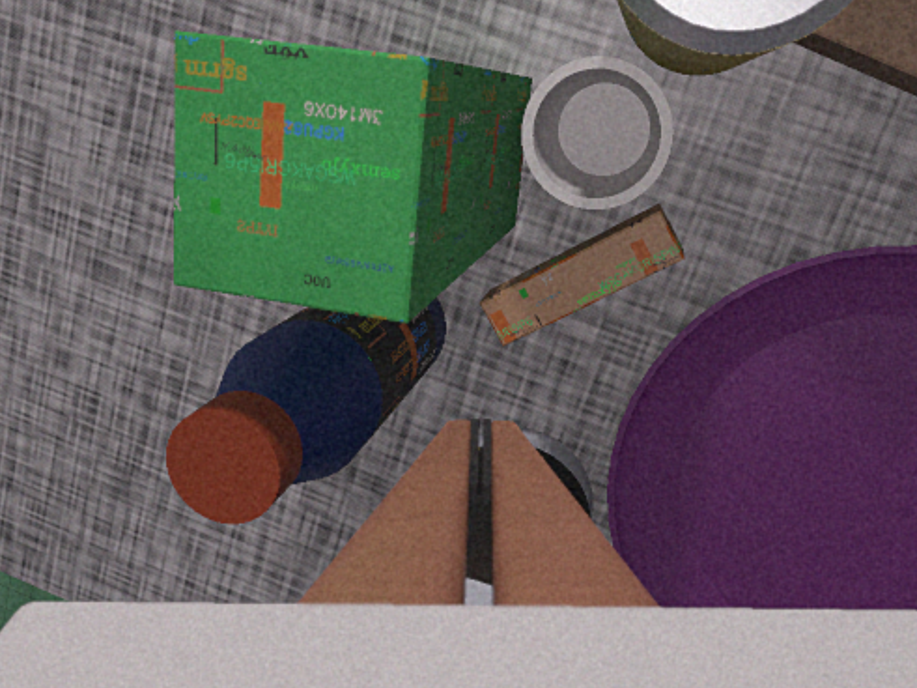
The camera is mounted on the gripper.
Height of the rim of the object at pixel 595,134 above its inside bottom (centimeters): 4.0 cm
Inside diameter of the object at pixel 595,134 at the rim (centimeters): 3.9 cm
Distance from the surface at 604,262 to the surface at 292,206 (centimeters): 13.3 cm
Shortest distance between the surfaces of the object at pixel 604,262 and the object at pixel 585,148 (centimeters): 1.0 cm
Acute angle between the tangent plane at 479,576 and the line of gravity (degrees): 0 deg
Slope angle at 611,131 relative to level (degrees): 0 deg
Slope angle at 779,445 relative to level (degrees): 0 deg
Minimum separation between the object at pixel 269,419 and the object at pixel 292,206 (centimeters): 2.3 cm
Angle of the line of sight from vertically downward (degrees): 22 deg
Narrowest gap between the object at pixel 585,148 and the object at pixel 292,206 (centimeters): 0.5 cm
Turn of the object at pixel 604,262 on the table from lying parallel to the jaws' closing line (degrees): 30 deg
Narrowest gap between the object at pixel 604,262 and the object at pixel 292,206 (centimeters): 1.7 cm
